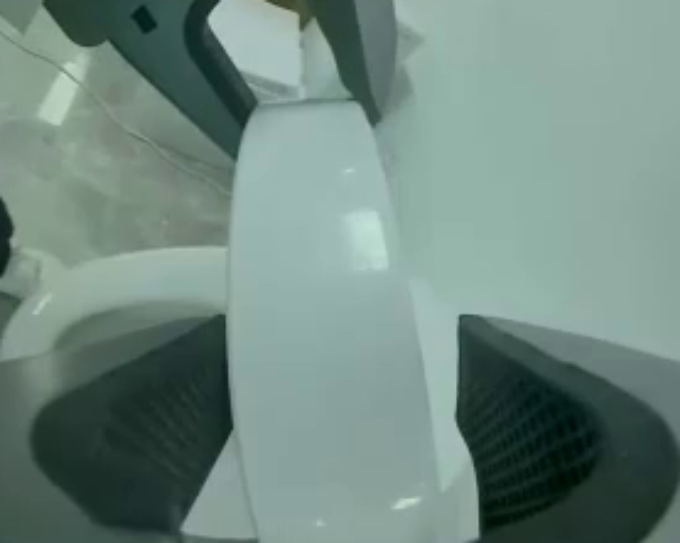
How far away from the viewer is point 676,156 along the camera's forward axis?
396 mm

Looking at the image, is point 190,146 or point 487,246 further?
point 190,146

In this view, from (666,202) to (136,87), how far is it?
1.329m

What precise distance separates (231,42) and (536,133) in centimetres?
71.1

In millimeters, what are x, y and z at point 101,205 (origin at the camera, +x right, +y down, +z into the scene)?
(-604, -132, 856)

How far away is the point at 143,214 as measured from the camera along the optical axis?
91.7cm

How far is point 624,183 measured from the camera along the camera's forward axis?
0.462 metres

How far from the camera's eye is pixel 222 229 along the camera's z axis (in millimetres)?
1046

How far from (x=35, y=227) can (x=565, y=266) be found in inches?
42.57

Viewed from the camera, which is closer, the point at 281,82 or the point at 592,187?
the point at 592,187

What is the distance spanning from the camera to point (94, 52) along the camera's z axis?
0.907 m

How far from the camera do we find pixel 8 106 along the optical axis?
2.398 ft

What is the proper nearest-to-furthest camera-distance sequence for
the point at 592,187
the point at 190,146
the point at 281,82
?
the point at 592,187, the point at 281,82, the point at 190,146

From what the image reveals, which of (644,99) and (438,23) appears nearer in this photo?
(644,99)

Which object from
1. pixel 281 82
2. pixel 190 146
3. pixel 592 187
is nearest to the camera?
pixel 592 187

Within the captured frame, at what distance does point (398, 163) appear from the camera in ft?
2.838

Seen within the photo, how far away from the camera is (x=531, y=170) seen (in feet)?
1.935

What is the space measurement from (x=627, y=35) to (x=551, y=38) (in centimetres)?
15.2

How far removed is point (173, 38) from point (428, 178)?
29.00 inches

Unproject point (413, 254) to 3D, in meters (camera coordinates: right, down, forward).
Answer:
(0.158, -0.033, 0.805)

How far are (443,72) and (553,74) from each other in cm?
29.3

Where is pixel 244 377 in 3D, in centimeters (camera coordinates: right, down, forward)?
(-2.3, 2.6, 9.4)

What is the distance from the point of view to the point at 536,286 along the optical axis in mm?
580
